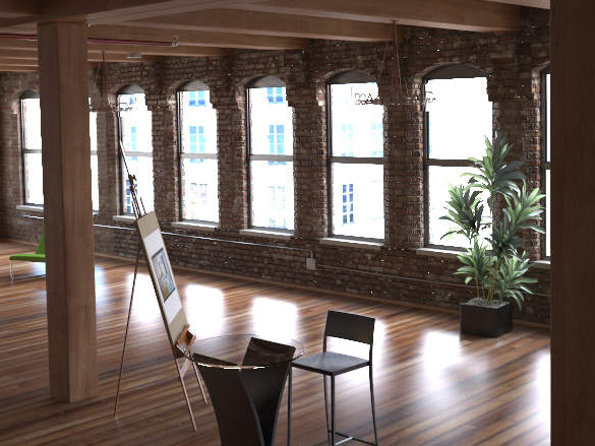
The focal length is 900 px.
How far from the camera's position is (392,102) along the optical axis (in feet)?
25.4

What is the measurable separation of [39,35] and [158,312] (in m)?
4.38

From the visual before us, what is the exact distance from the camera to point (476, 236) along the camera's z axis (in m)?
9.75

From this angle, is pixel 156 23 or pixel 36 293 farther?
pixel 36 293

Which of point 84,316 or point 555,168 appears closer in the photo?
point 555,168

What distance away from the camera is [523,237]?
9.80 m

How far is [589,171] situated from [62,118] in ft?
14.1

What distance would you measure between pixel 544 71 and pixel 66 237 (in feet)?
17.5

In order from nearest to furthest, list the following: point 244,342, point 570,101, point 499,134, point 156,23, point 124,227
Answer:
point 570,101, point 244,342, point 156,23, point 499,134, point 124,227

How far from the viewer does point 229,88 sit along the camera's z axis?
490 inches

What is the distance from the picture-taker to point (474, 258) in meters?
9.79

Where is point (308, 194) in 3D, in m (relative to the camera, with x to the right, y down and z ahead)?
(0.14, -0.37, 11.73)

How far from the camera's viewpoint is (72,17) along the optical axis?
669cm

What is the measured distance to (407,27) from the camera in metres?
10.4

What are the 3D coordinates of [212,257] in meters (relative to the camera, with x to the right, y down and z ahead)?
(-1.24, 0.50, 13.09)

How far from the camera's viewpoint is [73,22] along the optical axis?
23.1 ft

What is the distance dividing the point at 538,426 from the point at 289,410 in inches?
79.7

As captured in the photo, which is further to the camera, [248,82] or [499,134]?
[248,82]

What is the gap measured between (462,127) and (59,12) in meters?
5.22

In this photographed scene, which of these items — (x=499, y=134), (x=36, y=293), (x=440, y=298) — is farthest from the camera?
(x=36, y=293)

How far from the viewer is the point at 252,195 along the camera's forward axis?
12.7m

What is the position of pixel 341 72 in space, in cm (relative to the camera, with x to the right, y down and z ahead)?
(55, -191, 1136)

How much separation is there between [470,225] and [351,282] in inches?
98.3
